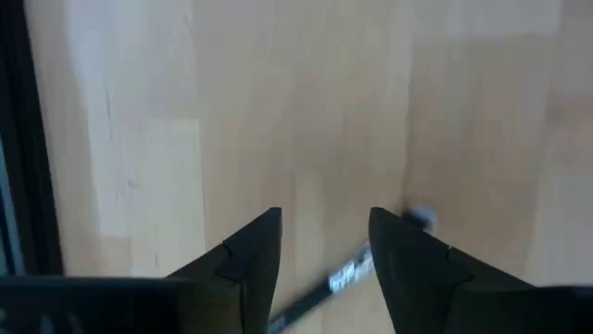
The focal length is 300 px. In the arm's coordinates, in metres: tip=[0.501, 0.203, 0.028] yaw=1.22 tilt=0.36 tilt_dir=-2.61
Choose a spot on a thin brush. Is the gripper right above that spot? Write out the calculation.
Thin brush: pixel (347, 275)
Where the gripper would land: (334, 211)
Error right in the picture ~ 0.006 m
Error up in the picture ~ -0.028 m
Picture right, in the arm's axes = (cos(yaw), sin(yaw)) = (cos(1.22), sin(1.22)) = (0.344, 0.939)
Picture up, in the arm's axes = (-sin(yaw), cos(yaw)) = (-0.939, 0.344)
Move = error right * picture right + error up * picture up = 0.006 * (0.344, 0.939) + (-0.028) * (-0.939, 0.344) = (0.028, -0.004) m
New position = tip + move = (0.501, 0.203) + (0.028, -0.004) = (0.529, 0.199) m
Length of the move = sqrt(0.028**2 + (-0.004)**2) = 0.028 m
Lined up (within 0.02 m)? 0.028 >= 0.02, so no
